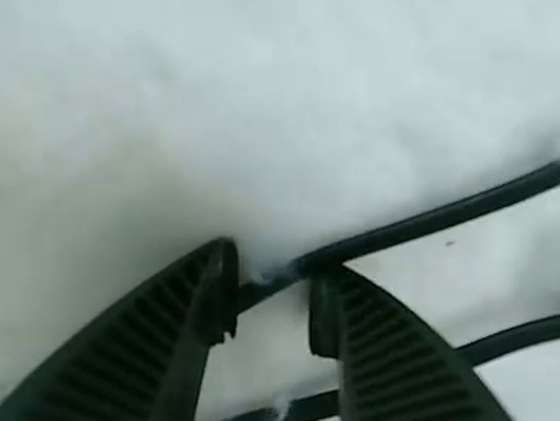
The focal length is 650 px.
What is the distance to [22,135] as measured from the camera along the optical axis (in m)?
0.131

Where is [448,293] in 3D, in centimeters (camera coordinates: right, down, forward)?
(3.7, 1.8, 14.6)

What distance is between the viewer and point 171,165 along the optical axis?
134mm

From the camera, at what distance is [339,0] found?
0.379 feet

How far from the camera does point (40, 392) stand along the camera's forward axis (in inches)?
3.49

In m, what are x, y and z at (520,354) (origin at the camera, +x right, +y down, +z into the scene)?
(0.054, 0.032, 0.152)

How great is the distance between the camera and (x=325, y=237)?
142 mm

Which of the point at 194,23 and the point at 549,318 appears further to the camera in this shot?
the point at 549,318

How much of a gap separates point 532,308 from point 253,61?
0.270 ft

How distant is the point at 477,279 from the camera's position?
14.4cm

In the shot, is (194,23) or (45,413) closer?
(45,413)

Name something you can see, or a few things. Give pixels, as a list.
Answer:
- black cable [460, 204]

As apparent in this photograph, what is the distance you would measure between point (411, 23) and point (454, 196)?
0.123ft

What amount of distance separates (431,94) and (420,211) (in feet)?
0.085

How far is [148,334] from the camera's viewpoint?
0.335ft

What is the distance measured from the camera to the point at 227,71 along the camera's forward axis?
123 millimetres
